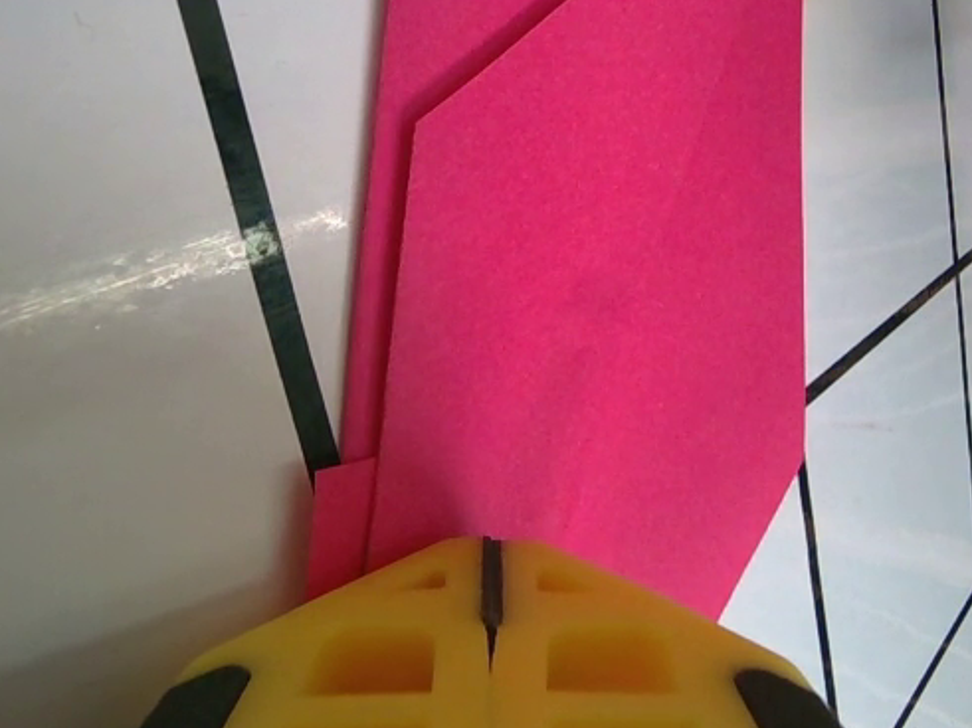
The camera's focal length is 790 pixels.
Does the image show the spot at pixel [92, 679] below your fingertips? Yes
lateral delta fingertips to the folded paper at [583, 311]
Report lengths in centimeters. Right by 1.3 centimetres
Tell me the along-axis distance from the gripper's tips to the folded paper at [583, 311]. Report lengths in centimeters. Roughly 2.8 centimetres
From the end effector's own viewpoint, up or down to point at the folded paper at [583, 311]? Up
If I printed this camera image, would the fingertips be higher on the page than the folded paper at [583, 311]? No
